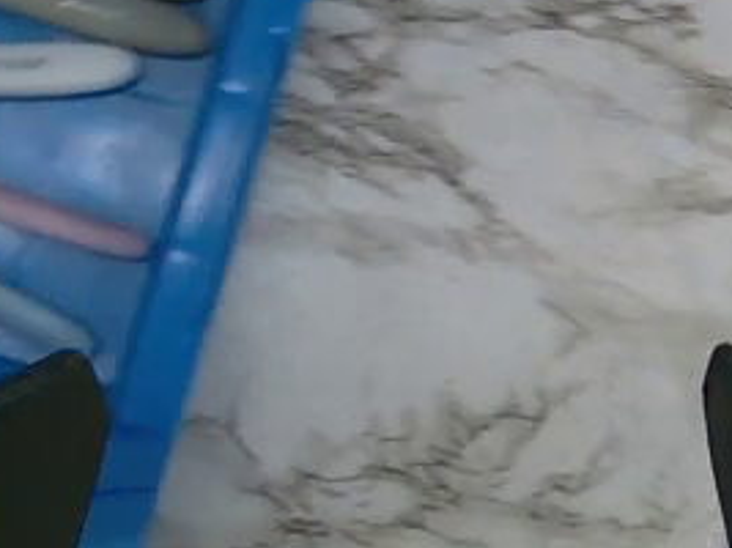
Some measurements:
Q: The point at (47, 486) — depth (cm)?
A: I'd say 13.3 cm.
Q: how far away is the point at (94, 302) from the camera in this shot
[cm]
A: The point at (94, 302) sits about 30.9 cm away.
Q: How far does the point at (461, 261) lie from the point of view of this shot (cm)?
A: The point at (461, 261) sits about 32.8 cm away.
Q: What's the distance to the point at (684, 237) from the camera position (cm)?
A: 33.6 cm.
